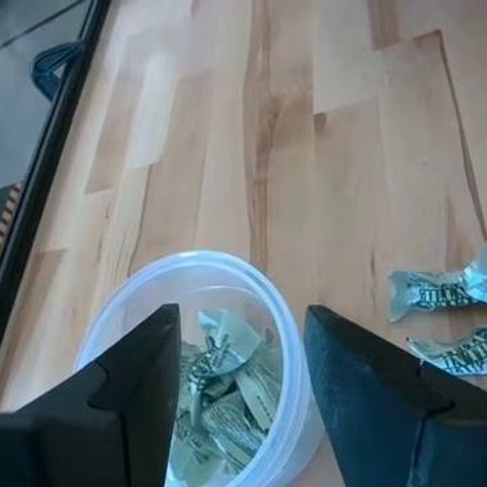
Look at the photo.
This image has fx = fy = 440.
How far forward, along the gripper's axis, is the plastic cup seen at 204,279 from the tips of the jaws in cm? Use a full sentence.

Along the tool axis, the plastic cup seen at 204,279 sits beyond the tool tip by 8.2 cm.

What left-right shift would put the TCP in line with the plastic cup seen at 204,279 in cm? Use a full sentence.

The left-right offset of the plastic cup seen at 204,279 with respect to the end effector is 1.0 cm left.

